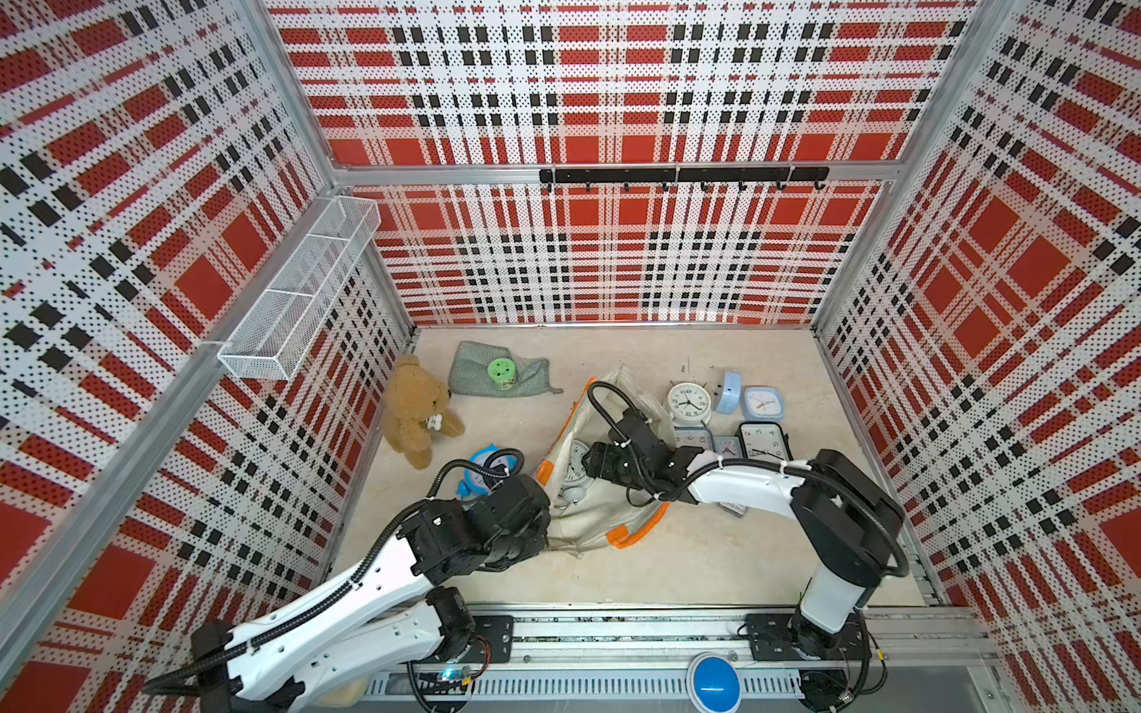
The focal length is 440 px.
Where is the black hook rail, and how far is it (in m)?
(782, 175), 0.895 m
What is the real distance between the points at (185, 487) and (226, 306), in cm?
26.8
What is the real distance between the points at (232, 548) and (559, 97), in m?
0.941
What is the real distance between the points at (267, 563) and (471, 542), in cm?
50.4
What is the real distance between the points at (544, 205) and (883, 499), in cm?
84.7
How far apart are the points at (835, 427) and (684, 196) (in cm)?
64.5
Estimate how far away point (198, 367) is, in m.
0.591
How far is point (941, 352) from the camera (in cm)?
84.2
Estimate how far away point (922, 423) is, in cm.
89.0
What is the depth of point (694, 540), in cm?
86.2
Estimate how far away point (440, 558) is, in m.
0.473
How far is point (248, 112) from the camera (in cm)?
71.8
